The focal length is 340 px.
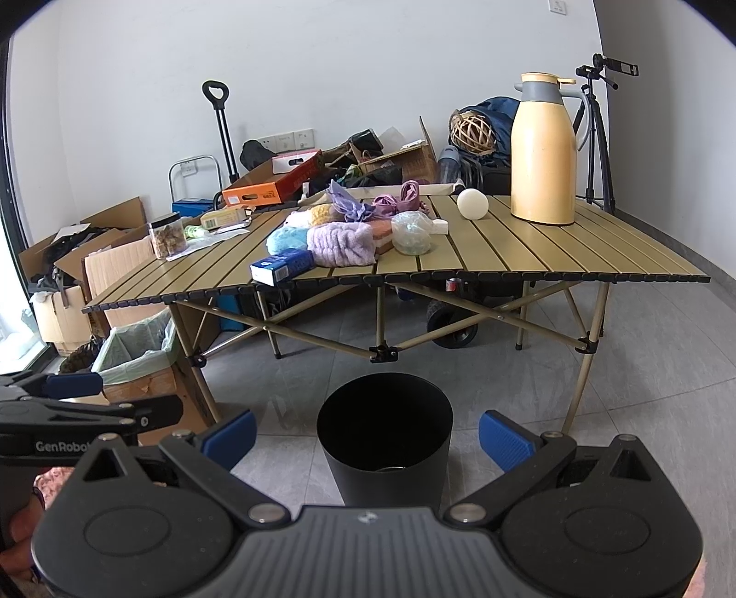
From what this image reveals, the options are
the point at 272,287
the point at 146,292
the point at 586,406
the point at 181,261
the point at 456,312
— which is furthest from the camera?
the point at 456,312

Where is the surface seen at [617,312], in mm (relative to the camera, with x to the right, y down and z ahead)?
(1055, -85, 1179)

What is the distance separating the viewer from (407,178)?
39.70 inches

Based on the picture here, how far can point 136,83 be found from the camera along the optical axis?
1.077 metres

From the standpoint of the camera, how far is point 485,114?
1067 millimetres

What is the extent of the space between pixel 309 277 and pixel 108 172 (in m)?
1.805

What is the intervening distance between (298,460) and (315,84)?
1.422 meters

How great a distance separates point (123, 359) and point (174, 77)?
1.374 metres

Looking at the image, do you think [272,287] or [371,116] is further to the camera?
[371,116]

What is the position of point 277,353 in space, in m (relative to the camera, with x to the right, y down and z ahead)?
(-0.319, 0.073, 1.153)

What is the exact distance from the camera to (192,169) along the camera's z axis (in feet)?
4.508

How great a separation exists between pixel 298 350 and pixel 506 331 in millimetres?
751

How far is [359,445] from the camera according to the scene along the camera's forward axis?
66.4 centimetres

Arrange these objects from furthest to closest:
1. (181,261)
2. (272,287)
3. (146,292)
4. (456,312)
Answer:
(456,312), (181,261), (146,292), (272,287)

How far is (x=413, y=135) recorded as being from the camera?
1.262 meters

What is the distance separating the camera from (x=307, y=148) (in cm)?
133.5

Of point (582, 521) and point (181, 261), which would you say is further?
point (181, 261)

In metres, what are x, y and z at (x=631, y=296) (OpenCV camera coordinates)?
(1.249, -0.170, 1.279)

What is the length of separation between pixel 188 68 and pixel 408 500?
186.7cm

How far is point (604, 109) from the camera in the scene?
1.064m

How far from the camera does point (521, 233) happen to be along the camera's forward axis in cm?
54.7

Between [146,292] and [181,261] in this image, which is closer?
[146,292]

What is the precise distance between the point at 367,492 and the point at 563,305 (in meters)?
1.196
